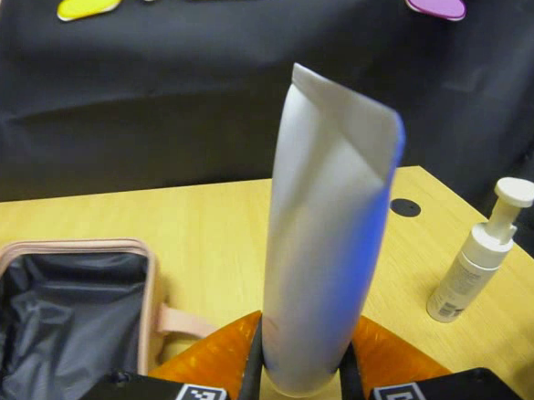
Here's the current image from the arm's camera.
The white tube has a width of 1.4 inches.
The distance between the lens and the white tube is 3.0 inches.
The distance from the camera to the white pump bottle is 8.1 inches.
